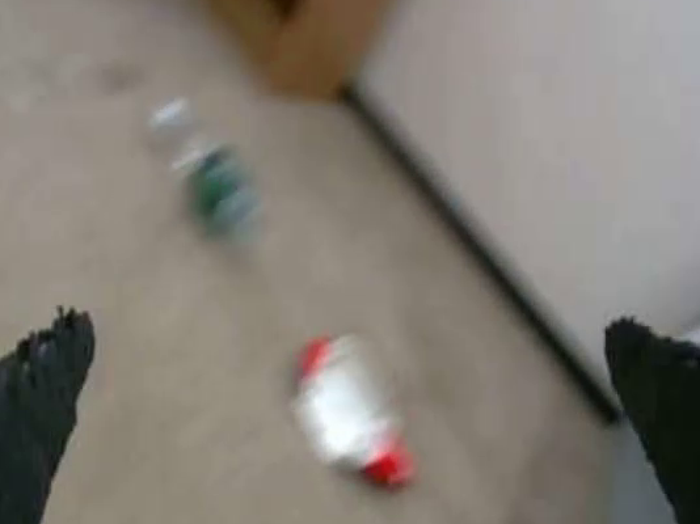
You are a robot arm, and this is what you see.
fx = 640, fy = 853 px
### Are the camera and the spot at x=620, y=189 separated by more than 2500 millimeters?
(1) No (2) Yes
(1)

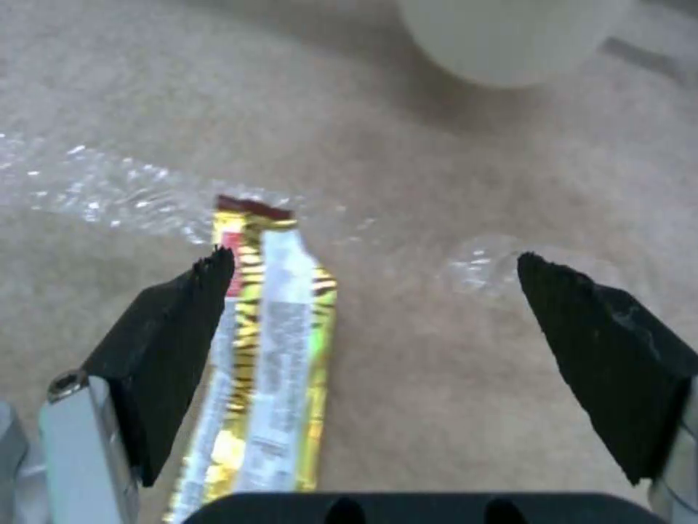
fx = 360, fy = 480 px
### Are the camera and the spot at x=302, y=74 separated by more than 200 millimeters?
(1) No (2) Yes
(2)

